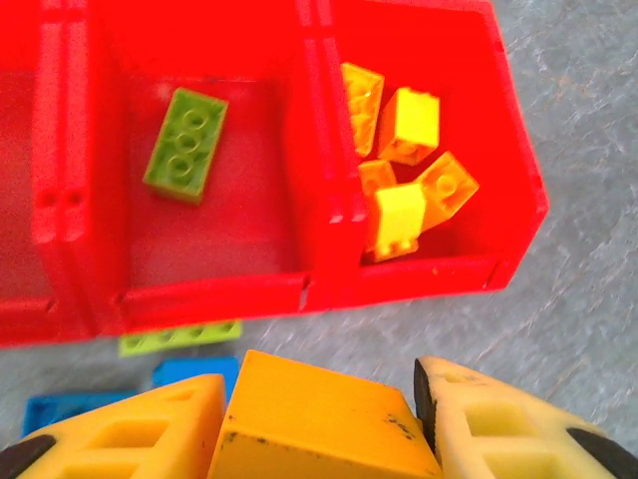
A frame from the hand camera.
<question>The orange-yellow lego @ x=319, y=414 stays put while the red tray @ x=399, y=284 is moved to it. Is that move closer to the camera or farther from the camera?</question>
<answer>Closer</answer>
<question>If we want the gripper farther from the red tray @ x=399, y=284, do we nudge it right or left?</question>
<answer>Left</answer>
